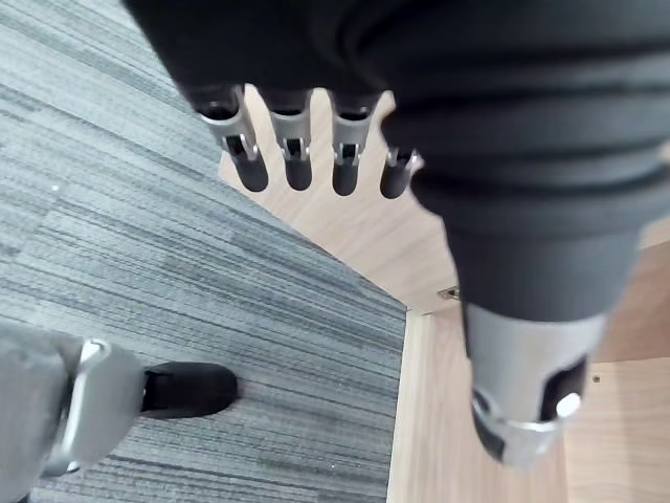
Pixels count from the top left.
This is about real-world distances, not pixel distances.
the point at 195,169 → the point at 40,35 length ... 31.7 cm
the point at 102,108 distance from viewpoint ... 49.5 cm
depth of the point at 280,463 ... 44.4 cm
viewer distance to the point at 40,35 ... 49.1 cm
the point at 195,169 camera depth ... 52.8 cm
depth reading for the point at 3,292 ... 37.1 cm
